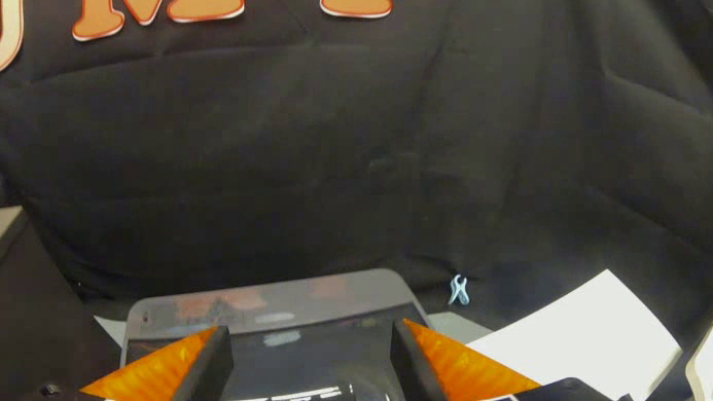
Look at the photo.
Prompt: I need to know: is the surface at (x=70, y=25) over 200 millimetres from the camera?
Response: yes

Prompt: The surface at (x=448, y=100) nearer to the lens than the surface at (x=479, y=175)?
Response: yes

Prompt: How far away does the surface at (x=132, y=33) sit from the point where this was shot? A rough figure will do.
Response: roughly 459 millimetres

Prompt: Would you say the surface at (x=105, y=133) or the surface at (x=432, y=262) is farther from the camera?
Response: the surface at (x=432, y=262)

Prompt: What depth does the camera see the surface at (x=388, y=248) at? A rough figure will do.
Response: roughly 1075 millimetres

